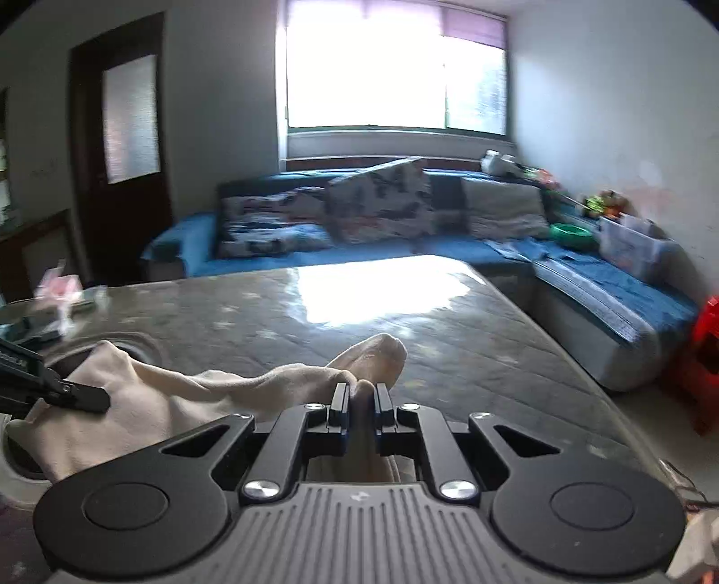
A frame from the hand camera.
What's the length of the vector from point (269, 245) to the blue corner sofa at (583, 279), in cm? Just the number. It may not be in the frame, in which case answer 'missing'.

158

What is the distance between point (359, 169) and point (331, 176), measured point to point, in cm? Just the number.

29

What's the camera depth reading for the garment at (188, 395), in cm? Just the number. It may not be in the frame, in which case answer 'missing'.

17

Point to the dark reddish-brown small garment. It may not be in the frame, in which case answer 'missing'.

missing

